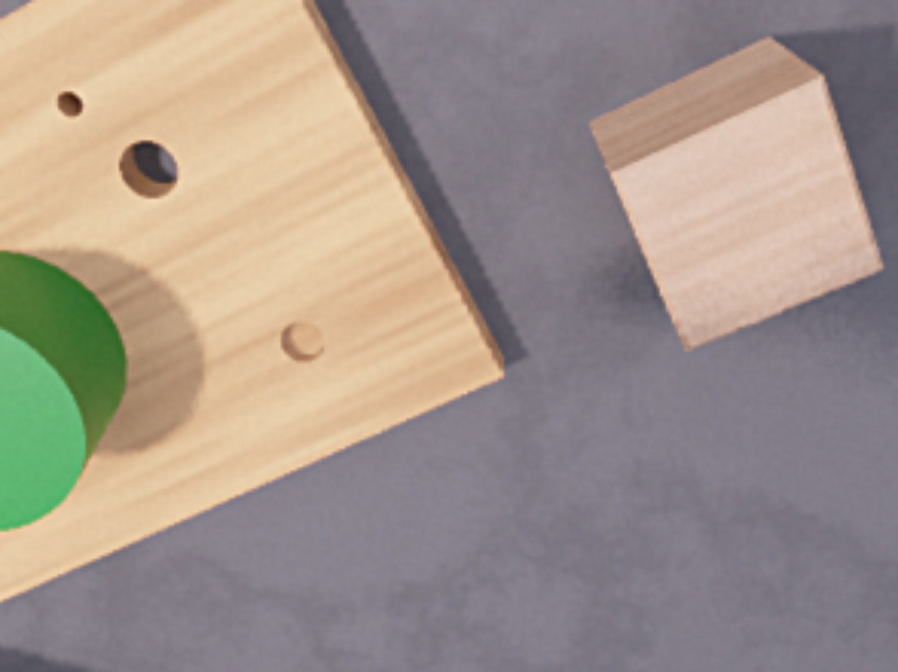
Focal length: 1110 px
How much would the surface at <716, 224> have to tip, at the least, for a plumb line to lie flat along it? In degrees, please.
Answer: 90
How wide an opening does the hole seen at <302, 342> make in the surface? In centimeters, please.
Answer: 1.0
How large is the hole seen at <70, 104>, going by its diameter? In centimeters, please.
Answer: 0.5
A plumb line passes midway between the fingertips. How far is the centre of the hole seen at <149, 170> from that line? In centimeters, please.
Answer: 7.1
